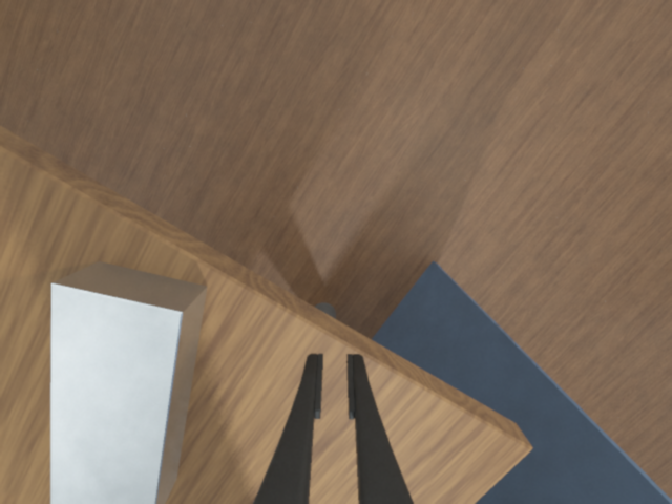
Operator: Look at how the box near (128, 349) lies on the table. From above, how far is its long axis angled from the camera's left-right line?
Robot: 75°.
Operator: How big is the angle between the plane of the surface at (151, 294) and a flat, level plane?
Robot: 90°.
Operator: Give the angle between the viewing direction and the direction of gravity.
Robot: 17°.
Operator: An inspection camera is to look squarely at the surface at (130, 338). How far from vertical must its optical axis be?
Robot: 0°.
